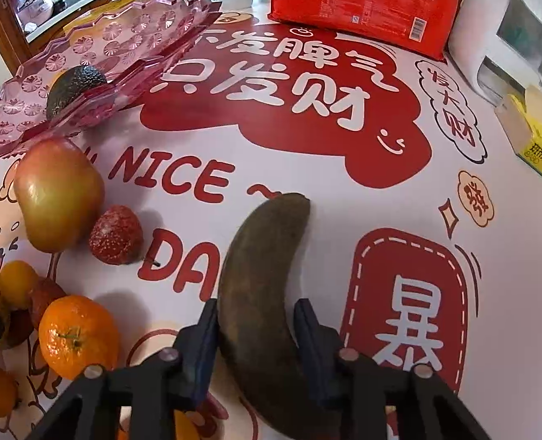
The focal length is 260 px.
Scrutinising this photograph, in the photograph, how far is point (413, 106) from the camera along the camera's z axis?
0.222 meters

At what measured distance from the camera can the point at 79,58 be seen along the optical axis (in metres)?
0.211

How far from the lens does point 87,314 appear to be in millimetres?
88

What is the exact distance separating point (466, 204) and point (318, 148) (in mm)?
135

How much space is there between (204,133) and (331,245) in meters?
0.121

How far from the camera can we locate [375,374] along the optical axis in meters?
0.065

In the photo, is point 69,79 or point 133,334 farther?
point 69,79

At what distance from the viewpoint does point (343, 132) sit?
189 millimetres

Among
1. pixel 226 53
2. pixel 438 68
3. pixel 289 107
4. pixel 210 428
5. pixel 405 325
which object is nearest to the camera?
pixel 210 428

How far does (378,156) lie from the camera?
181 millimetres

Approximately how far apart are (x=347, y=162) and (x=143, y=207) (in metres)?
0.142

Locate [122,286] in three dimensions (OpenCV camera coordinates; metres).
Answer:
(-0.085, 0.038, 0.126)

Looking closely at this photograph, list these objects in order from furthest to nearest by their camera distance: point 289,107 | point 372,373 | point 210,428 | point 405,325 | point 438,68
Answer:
point 438,68
point 289,107
point 405,325
point 210,428
point 372,373

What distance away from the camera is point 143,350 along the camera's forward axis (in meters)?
0.111

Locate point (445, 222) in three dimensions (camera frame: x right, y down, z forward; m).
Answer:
(0.130, -0.001, 0.159)

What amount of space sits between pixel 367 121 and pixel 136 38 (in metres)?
0.285

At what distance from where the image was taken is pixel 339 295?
0.132 metres

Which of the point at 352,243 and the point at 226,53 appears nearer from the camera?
the point at 352,243

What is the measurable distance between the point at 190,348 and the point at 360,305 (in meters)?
0.093

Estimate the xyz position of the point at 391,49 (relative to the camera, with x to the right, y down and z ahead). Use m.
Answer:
(0.183, -0.260, 0.292)

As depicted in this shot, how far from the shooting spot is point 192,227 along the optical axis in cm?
14.5

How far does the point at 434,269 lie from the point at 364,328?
0.065 m

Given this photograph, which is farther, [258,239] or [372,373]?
[258,239]
